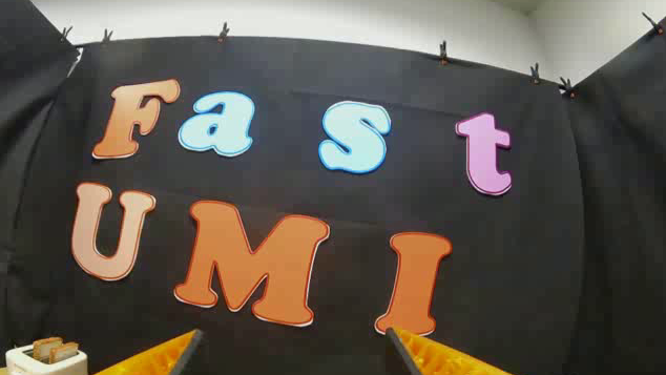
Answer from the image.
What's the distance to the white toaster at (45, 374) from the camera position? Round it.
About 38 centimetres

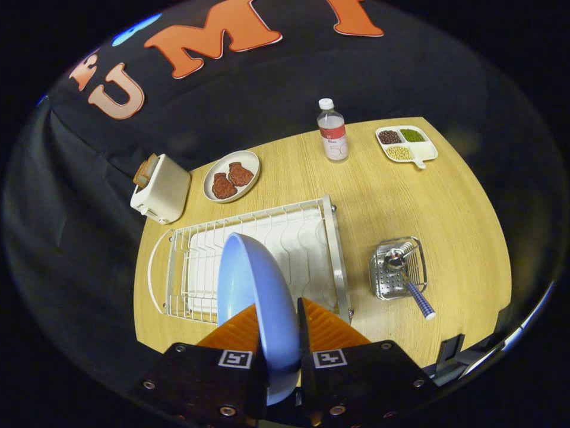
What's the distance to the white plate at (231, 176) from the camera position? Round it.
About 56 centimetres

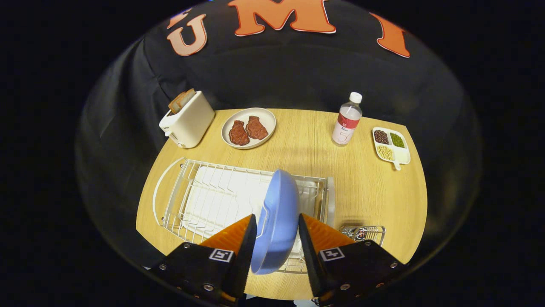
What's the distance to the rack at (204, 200) from the camera position? Round it.
About 34 centimetres

